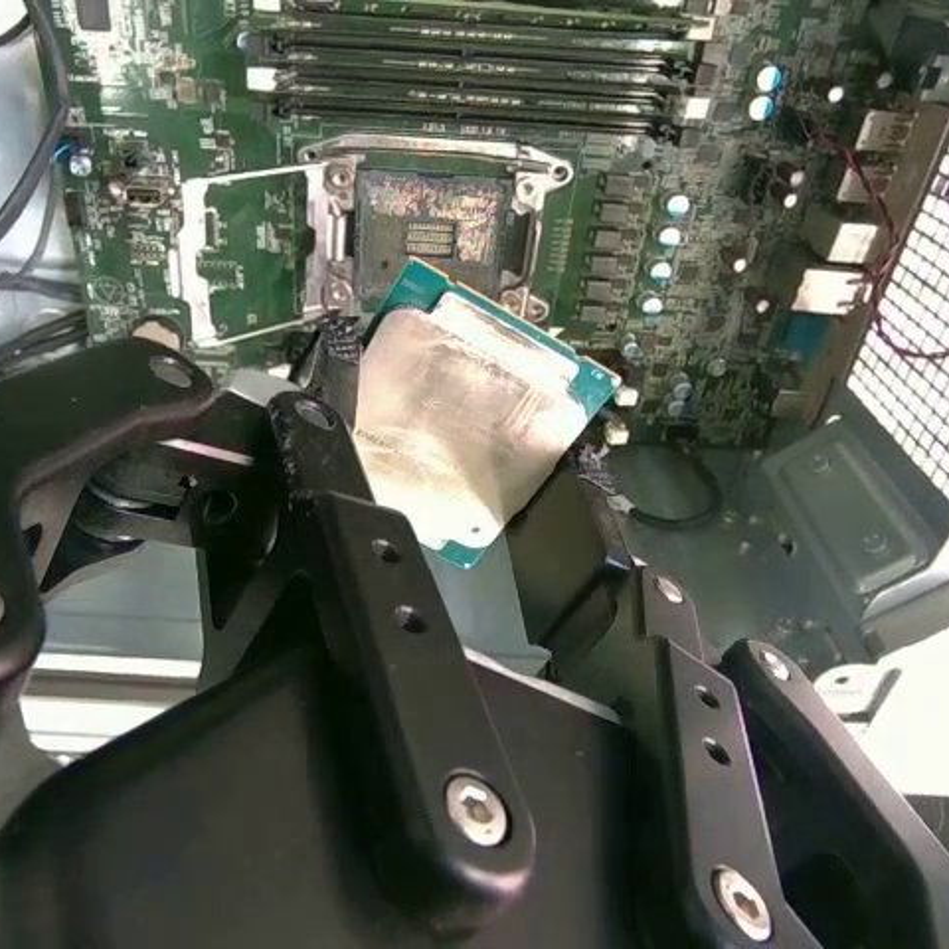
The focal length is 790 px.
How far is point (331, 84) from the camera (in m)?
0.275
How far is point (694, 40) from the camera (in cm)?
26.0
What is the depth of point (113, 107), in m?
0.284
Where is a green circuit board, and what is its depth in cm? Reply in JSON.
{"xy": [580, 157], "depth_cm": 29.0}
